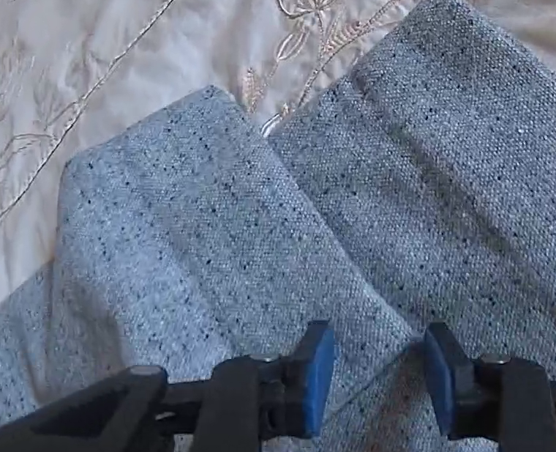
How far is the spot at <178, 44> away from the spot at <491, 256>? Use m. That's roughly 0.176 metres.
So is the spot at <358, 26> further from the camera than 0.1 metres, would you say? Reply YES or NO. YES
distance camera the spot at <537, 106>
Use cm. It's 15.4 centimetres away.
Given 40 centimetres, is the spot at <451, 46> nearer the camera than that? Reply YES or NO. YES
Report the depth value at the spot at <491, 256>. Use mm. It's about 152 millimetres away.
